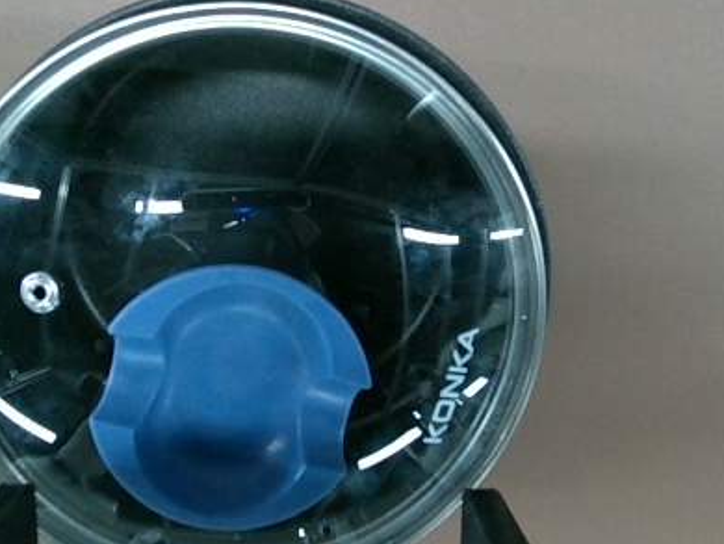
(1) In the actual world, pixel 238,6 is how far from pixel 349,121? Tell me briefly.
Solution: Roughly 4.1 cm in a straight line.
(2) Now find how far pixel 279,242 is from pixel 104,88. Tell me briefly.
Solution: Close to 5.9 cm.
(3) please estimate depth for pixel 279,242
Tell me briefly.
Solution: 18.6 cm.
